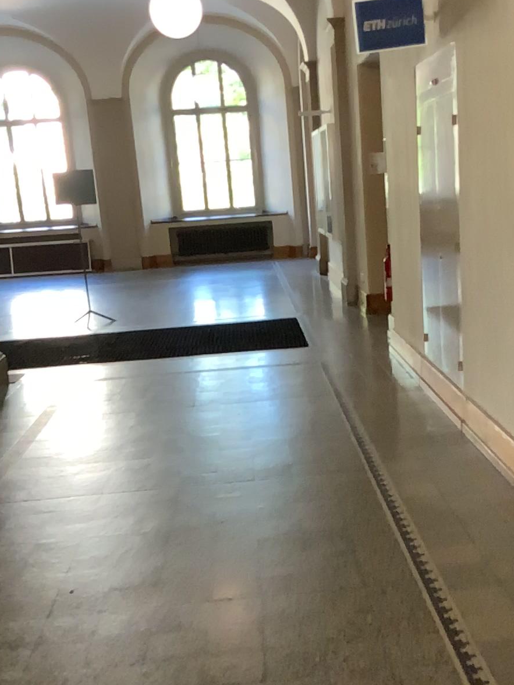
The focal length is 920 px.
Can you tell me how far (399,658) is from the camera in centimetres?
291

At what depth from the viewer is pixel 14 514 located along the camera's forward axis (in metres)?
4.57

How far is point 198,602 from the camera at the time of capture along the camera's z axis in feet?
11.3

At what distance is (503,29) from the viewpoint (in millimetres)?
4157

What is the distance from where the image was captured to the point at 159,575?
3.71 meters

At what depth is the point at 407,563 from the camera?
363cm

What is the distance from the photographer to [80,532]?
14.0ft

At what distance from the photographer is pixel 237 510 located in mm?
4379
